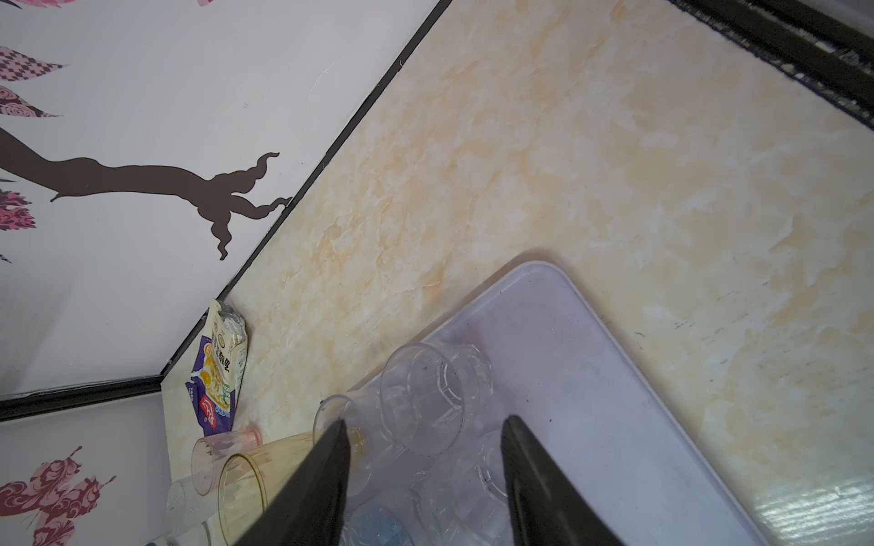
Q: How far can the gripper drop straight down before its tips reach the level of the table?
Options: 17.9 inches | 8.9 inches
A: 8.9 inches
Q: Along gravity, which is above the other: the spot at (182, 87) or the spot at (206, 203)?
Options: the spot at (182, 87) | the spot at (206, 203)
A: the spot at (182, 87)
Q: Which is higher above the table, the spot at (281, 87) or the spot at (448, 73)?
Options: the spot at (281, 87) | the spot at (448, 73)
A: the spot at (281, 87)
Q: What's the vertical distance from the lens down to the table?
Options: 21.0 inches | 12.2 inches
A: 12.2 inches
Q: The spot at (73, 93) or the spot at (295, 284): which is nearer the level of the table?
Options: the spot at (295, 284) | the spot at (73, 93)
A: the spot at (295, 284)
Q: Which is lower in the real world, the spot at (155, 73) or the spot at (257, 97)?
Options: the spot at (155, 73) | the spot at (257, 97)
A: the spot at (257, 97)
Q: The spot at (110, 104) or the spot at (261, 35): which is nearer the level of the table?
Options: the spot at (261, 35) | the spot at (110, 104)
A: the spot at (261, 35)
